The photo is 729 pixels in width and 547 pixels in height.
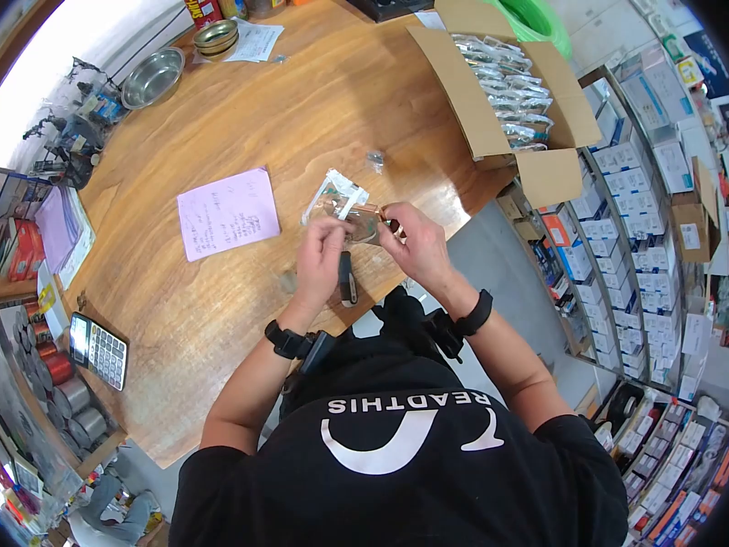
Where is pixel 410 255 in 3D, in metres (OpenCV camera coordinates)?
(0.054, -0.021, 0.322)

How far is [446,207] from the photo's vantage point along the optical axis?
0.520m

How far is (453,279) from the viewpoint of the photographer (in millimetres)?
330

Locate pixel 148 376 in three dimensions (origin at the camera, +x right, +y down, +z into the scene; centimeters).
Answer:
(-46.4, 22.4, 44.2)

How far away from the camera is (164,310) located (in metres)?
0.445

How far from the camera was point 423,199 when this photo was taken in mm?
514

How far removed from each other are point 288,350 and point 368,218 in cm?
19.5

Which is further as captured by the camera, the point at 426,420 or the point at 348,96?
the point at 348,96

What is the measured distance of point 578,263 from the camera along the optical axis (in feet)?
3.373

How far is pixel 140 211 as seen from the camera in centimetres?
41.7

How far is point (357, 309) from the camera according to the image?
0.501 meters

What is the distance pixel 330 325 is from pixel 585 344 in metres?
1.853

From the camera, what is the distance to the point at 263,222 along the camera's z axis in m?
0.467

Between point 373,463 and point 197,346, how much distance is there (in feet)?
1.429

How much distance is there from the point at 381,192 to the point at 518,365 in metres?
0.368

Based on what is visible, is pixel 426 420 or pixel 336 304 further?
pixel 336 304

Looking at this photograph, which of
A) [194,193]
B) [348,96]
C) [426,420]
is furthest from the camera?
[348,96]

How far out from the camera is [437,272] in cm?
32.2

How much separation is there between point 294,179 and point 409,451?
45.6 cm

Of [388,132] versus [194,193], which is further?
[388,132]

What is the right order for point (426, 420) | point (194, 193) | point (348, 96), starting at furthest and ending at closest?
1. point (348, 96)
2. point (194, 193)
3. point (426, 420)

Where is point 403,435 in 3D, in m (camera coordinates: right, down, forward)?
(0.033, 0.131, 0.199)

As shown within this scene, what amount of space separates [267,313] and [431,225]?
325mm
